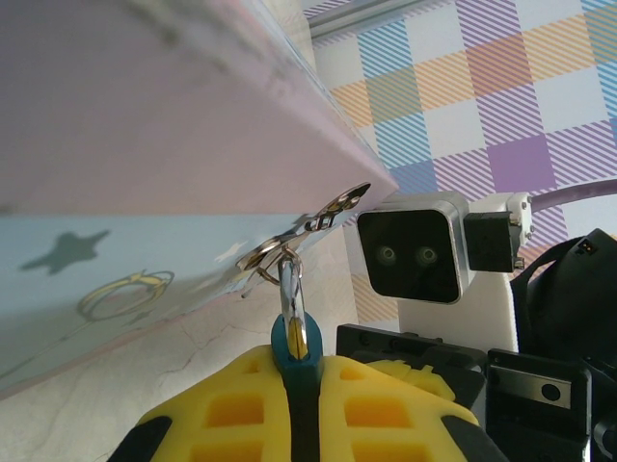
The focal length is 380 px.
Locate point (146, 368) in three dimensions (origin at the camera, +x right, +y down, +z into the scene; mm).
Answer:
(-70, 61, 169)

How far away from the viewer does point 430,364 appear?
0.144m

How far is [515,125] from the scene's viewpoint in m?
0.617

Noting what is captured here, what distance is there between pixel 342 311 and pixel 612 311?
372mm

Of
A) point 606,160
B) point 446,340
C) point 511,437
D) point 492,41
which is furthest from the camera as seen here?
point 492,41

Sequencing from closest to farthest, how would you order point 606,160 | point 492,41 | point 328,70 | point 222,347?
1. point 222,347
2. point 606,160
3. point 492,41
4. point 328,70

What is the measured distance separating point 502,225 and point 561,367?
58mm

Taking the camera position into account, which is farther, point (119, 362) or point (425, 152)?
point (425, 152)

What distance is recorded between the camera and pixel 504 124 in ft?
2.042

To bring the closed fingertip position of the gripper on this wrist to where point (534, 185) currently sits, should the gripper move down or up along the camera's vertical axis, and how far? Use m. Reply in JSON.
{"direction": "up", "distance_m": 0.111}

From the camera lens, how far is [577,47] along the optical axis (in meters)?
0.591

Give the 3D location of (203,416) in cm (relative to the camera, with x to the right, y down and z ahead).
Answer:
(-1.7, 3.2, 6.6)

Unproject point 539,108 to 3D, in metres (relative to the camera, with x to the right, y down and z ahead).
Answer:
(0.383, -0.201, 0.606)

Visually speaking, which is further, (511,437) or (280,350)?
(511,437)

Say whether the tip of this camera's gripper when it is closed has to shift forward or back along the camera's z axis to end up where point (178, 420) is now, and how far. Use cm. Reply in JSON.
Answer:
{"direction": "back", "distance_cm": 3.0}

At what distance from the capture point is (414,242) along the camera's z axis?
0.506 feet

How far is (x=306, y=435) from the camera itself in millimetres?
76

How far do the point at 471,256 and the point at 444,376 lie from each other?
0.160 ft

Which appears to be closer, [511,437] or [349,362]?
[349,362]

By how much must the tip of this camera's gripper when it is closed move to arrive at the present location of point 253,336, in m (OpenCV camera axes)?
(-0.036, 0.039, 0.175)

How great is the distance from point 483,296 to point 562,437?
0.055m

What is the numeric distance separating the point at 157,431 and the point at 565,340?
20.2cm

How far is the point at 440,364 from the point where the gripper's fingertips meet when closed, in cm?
7.3

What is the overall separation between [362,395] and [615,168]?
2.271 ft

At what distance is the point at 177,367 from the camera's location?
0.618 ft

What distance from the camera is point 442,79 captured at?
658 millimetres

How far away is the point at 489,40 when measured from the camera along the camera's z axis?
0.634 meters
